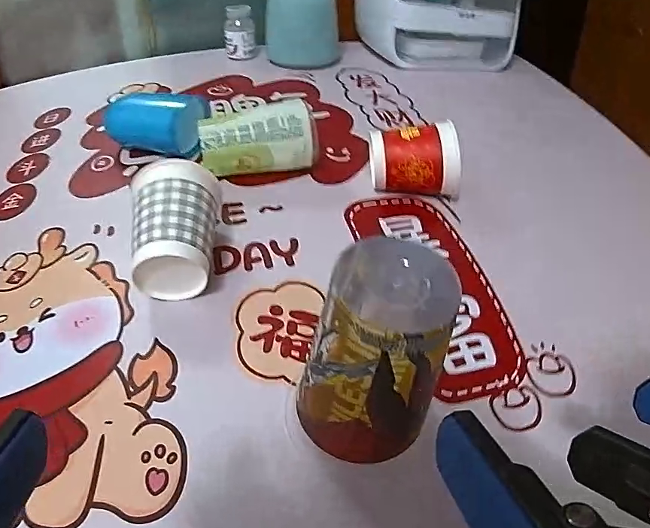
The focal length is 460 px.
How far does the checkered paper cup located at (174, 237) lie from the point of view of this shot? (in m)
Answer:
0.294
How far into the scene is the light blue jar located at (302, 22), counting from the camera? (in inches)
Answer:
23.9
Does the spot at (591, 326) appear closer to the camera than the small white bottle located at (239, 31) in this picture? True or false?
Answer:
true
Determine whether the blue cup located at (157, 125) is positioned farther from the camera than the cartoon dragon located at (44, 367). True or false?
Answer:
true
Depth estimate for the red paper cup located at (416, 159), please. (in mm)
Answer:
398
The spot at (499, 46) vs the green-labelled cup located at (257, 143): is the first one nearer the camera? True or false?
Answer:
false
